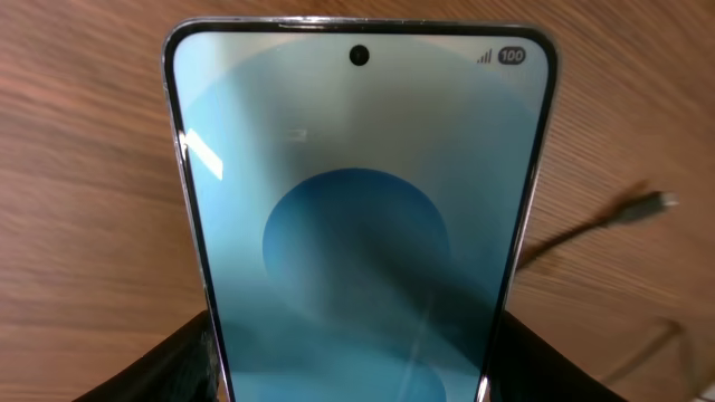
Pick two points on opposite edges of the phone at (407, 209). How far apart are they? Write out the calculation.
True span ≈ 7.1 cm
Edges: (189, 209), (527, 209)
Span in pixels = 527 - 189 = 338 px
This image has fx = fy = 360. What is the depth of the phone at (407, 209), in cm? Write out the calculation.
Distance = focal length × true span / span in pixels = 360 × 7.1 / 338 = 7.6 cm
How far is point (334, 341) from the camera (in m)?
0.090
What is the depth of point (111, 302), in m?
0.144
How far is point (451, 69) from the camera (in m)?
0.065
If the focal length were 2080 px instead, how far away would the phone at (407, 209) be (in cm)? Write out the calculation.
Distance = focal length × true span / span in pixels = 2080 × 7.1 / 338 = 43.7 cm
